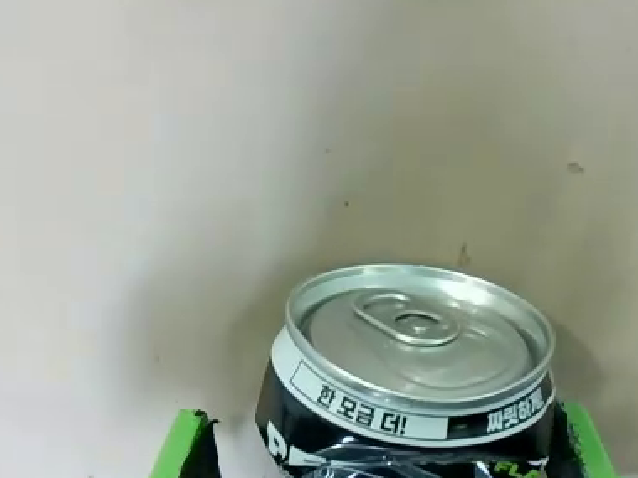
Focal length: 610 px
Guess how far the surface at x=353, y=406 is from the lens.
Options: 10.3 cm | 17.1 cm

10.3 cm

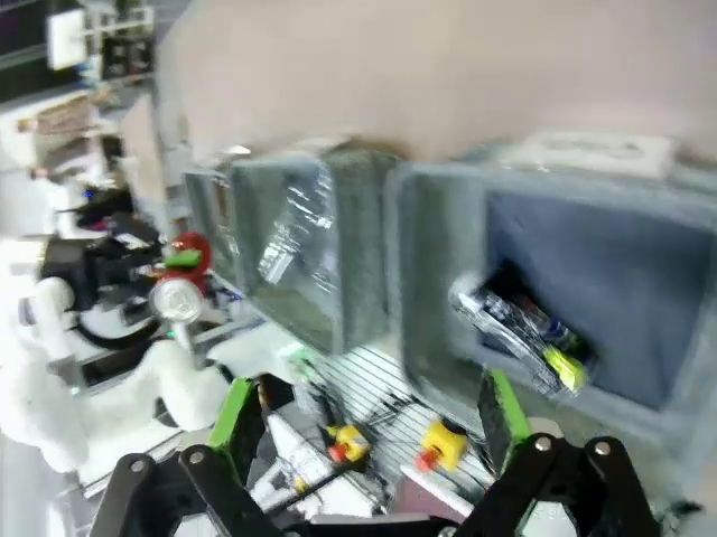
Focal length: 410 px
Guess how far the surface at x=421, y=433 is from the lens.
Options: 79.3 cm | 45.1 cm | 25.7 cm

79.3 cm

